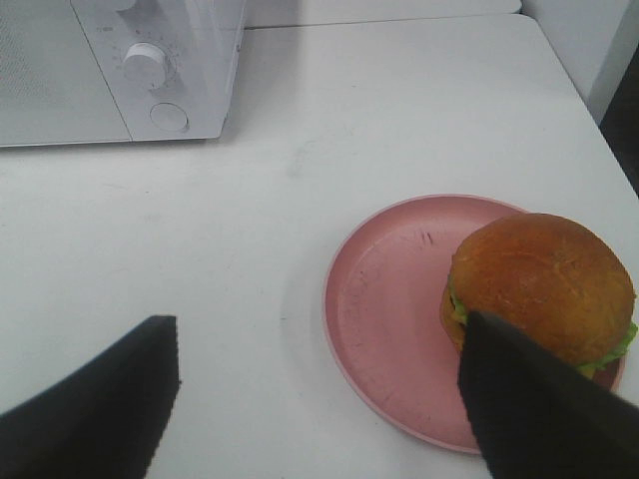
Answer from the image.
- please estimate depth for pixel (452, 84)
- About 0.601 m
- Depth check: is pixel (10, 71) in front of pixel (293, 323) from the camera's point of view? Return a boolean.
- False
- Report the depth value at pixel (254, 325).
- About 0.405 m
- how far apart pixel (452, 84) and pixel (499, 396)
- About 0.552 m
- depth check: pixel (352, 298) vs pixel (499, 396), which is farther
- Pixel (352, 298)
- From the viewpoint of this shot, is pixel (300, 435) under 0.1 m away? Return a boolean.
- False
